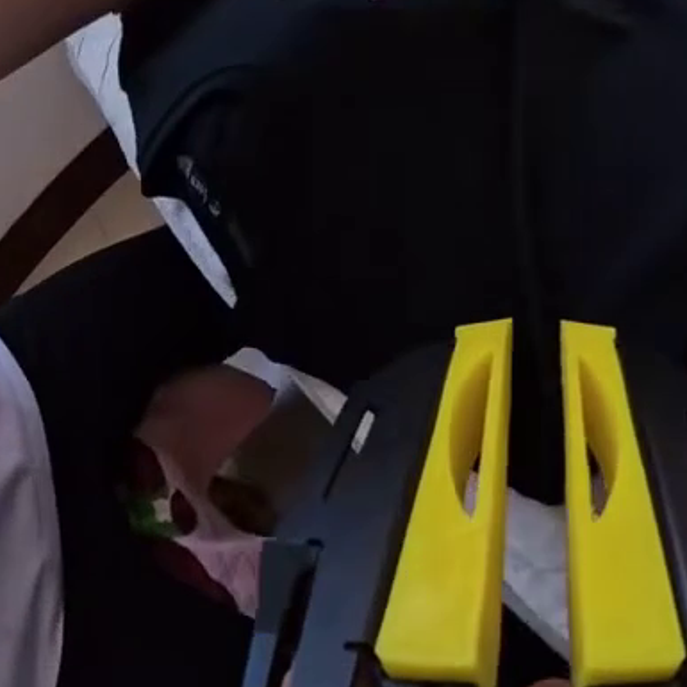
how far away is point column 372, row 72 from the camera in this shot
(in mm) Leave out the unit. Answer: 264
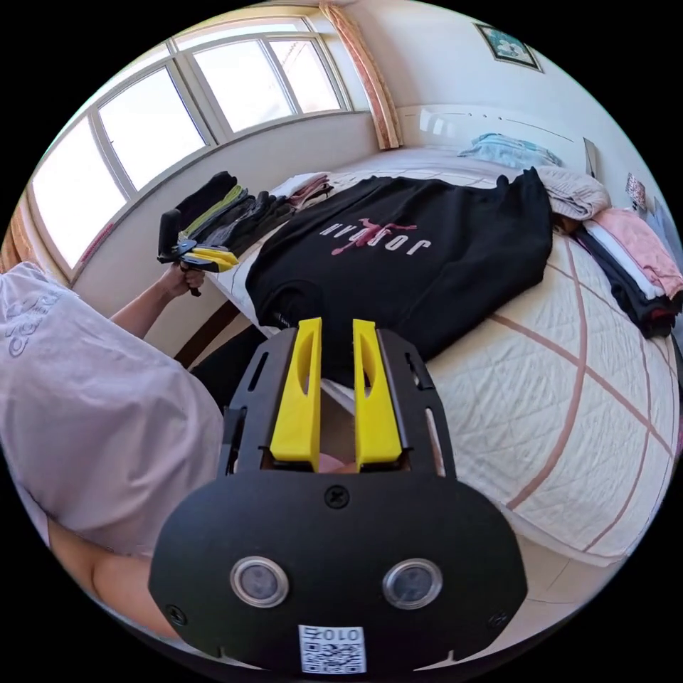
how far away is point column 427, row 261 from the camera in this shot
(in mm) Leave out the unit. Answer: 292
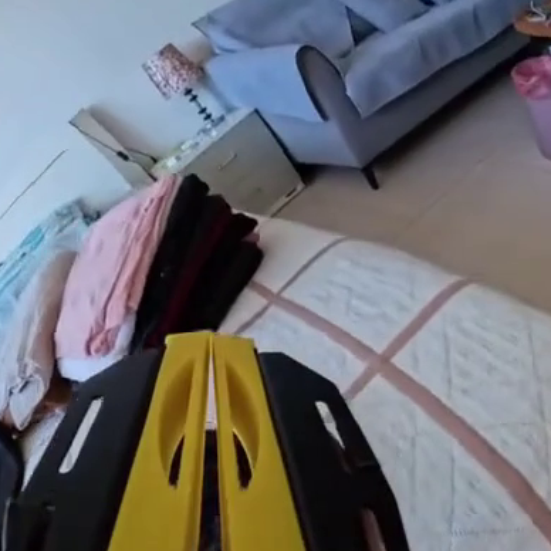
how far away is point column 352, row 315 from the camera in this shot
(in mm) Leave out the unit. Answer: 420
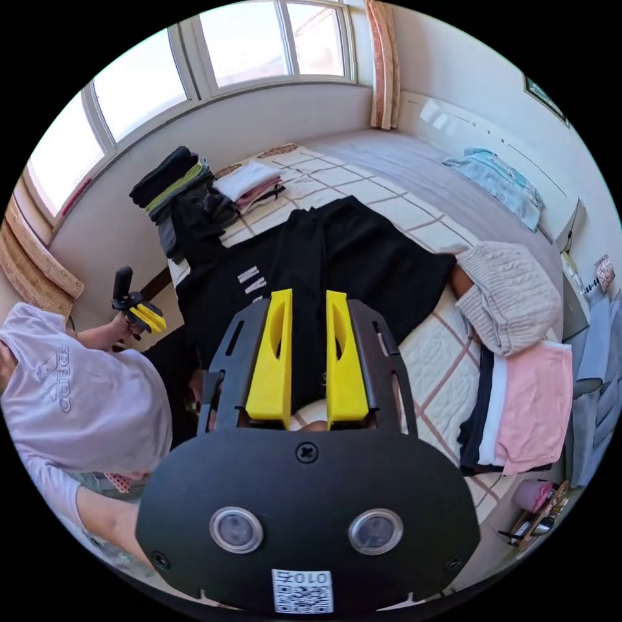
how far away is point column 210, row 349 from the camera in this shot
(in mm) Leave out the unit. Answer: 422
